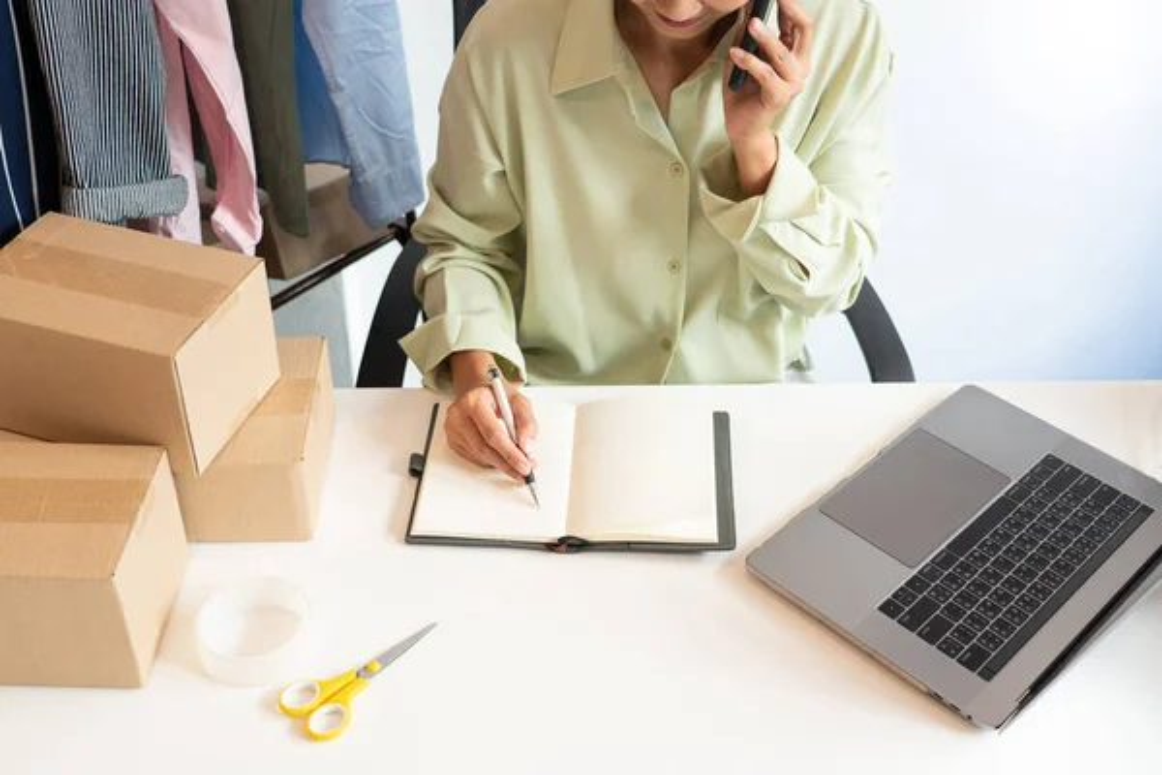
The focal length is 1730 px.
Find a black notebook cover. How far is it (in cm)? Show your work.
Location: (603, 545)
Edges: (409, 518), (731, 506)
Span in the image = sqrt((731 - 409)^2 + (518 - 506)^2) = 322 px
Actual span ≈ 30.1 cm
Distance from the camera = focal length * actual span / span in the image = 1730 * 30.1 / 322 = 161.7 cm
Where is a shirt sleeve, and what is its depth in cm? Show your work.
Location: (467, 243)
Edges: (444, 390), (467, 53)
Span in the image = sqrt((467 - 444)^2 + (390 - 53)^2) = 338 px
Actual span ≈ 35.8 cm
Distance from the camera = focal length * actual span / span in the image = 1730 * 35.8 / 338 = 183.2 cm
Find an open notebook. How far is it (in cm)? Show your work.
Location: (589, 481)
Edges: (415, 500), (729, 469)
Span in the image = sqrt((729 - 415)^2 + (500 - 469)^2) = 316 px
Actual span ≈ 29.6 cm
Distance from the camera = focal length * actual span / span in the image = 1730 * 29.6 / 316 = 162.1 cm
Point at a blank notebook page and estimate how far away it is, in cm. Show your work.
Location: (496, 493)
Edges: (413, 522), (570, 462)
Span in the image = sqrt((570 - 413)^2 + (522 - 462)^2) = 168 px
Actual span ≈ 15.7 cm
Distance from the camera = focal length * actual span / span in the image = 1730 * 15.7 / 168 = 161.7 cm
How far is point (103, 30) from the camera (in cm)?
175.3
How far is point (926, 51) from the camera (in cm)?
238.8
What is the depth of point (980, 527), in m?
1.563
